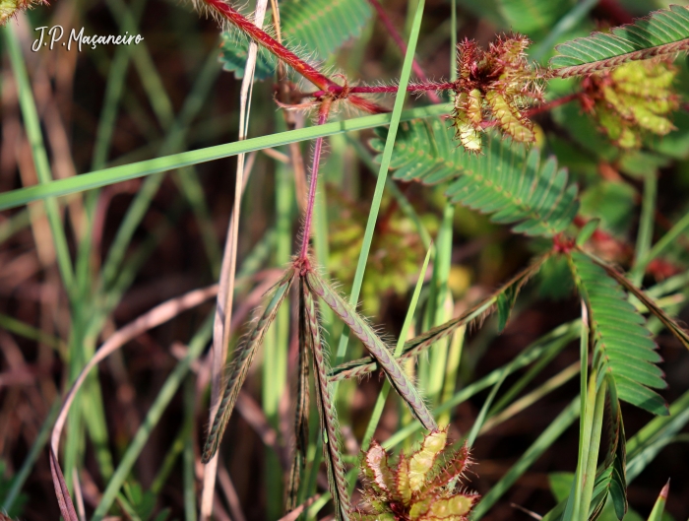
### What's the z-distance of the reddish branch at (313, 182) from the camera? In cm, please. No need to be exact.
Somewhere near 12 centimetres.

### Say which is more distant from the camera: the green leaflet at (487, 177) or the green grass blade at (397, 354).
I think the green leaflet.

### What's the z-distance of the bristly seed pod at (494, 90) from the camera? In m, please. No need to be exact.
The camera is 0.11 metres from the bristly seed pod at (494, 90).

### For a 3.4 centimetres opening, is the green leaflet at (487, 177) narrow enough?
yes

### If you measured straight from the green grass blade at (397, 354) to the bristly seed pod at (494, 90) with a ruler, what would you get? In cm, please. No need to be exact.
Approximately 5 centimetres.

